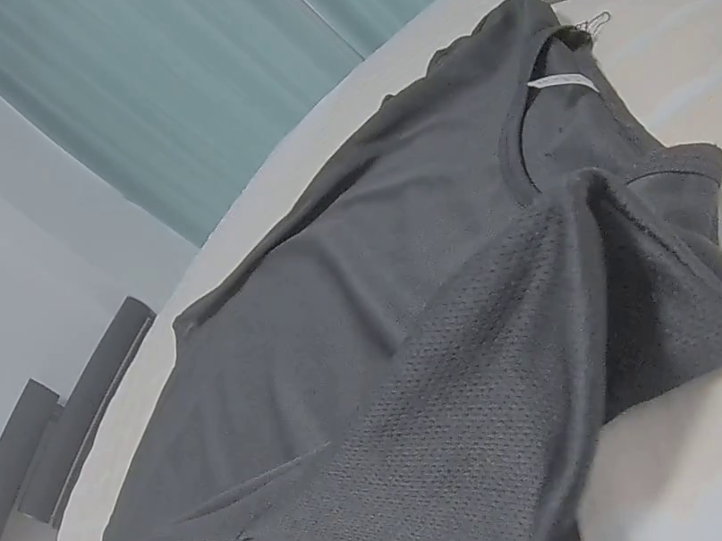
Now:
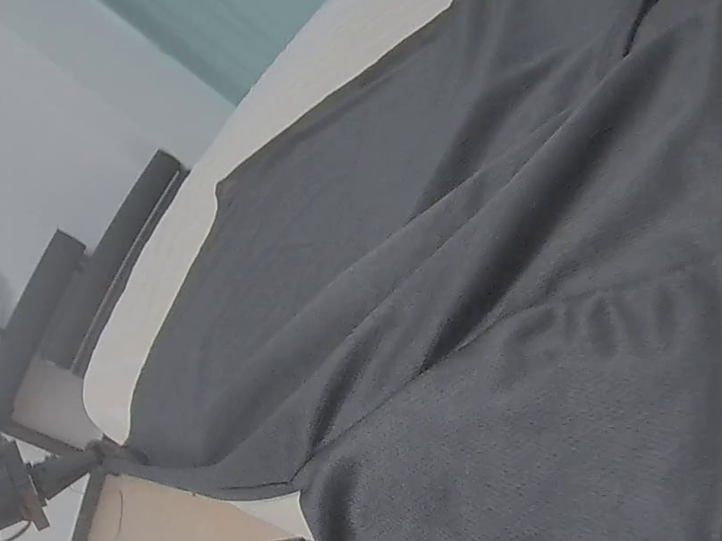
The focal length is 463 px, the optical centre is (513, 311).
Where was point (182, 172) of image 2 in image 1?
[151, 316]
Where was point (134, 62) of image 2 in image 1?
[100, 209]
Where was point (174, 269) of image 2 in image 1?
[135, 427]
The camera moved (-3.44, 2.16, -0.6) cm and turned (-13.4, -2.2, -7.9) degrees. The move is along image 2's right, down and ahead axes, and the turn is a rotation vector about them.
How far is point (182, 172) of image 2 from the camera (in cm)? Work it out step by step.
Match in image 1: (151, 316)
Lens distortion: too large to triangulate
Estimated depth ≈ 204.8 cm
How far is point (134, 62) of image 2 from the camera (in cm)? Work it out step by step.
Match in image 1: (100, 209)
Lens distortion: too large to triangulate
Estimated depth ≈ 176.8 cm
